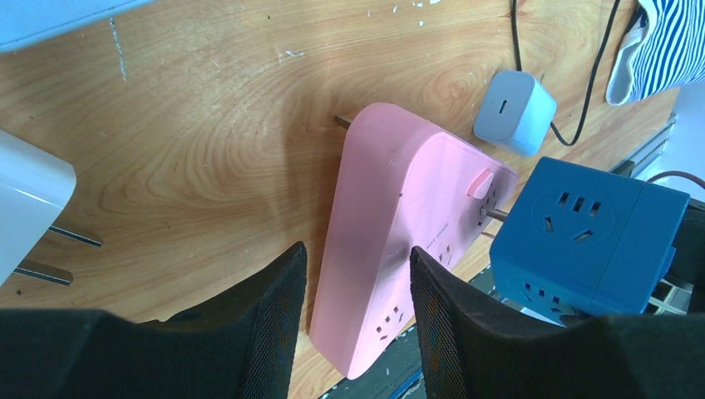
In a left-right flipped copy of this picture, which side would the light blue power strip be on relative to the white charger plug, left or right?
Right.
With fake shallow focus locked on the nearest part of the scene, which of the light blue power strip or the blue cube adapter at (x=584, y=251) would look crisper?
The light blue power strip.
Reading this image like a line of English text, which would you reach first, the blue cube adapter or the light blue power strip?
The light blue power strip.
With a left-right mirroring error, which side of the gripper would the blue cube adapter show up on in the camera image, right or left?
Left.
